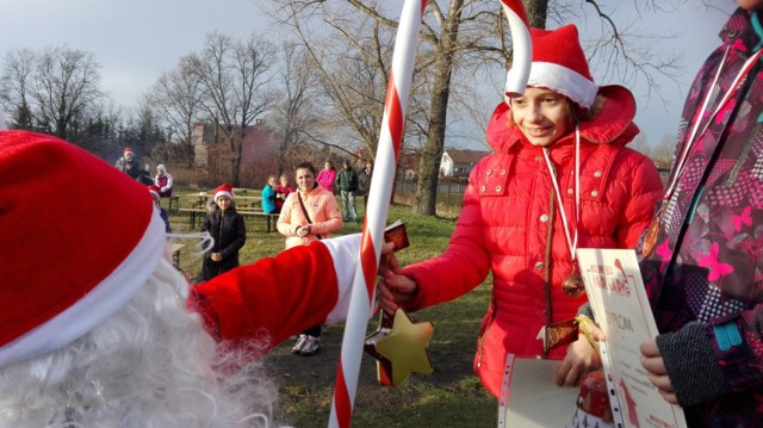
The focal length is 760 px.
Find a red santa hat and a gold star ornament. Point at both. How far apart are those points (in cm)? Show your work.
Red santa hat: pixel (560, 66), depth ≈ 182.6 cm
Gold star ornament: pixel (399, 348), depth ≈ 159.2 cm
Offset in the image plane ≈ 75.0 cm
Depth offset = 182.6 − 159.2 = 23.4 cm
Straight-line distance = √(offset in the image plane² + depth offset²) = √(75.0² + 23.4²) = 78.6 cm
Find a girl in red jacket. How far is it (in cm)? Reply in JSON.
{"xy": [540, 208], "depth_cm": 180.1}
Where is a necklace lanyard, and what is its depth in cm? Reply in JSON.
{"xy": [576, 191], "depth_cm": 176.1}
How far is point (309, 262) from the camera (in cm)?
166.8
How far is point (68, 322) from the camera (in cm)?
109.3
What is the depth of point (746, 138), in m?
1.244
